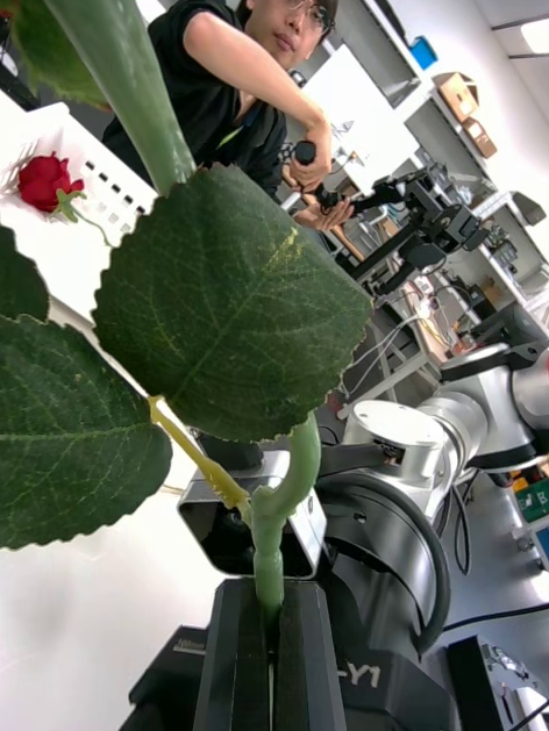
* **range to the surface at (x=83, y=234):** 28 inches
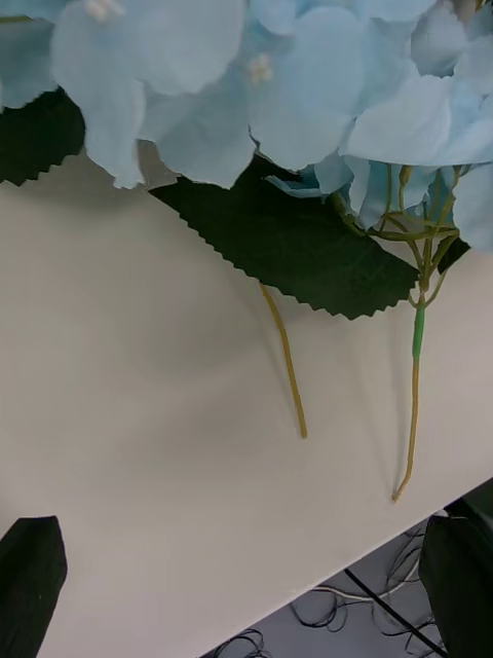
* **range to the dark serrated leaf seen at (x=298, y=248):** 6 inches
